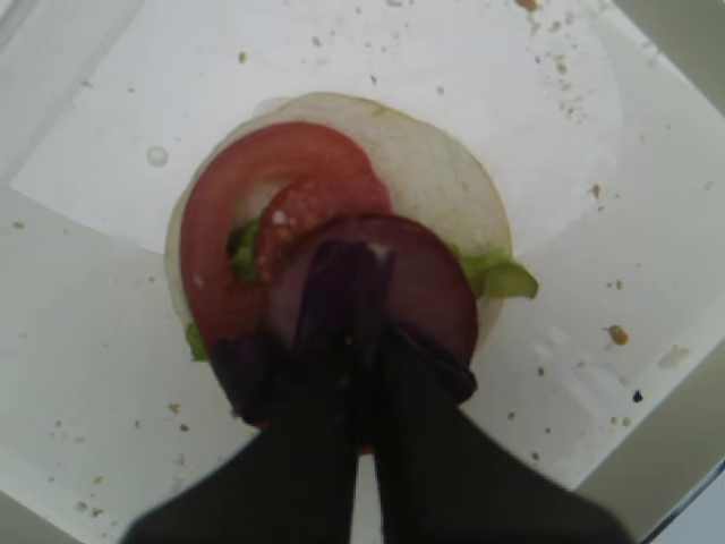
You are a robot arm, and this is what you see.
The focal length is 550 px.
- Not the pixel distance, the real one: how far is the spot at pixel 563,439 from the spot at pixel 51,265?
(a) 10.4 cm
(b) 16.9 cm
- b
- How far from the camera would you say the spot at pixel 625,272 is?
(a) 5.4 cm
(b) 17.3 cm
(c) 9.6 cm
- b
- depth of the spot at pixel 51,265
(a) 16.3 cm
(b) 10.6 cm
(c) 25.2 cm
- a
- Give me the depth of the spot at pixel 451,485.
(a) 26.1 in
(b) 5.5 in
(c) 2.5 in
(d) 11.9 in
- c
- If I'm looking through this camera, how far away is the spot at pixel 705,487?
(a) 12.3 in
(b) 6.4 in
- b
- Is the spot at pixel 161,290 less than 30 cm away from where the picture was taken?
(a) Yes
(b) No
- a
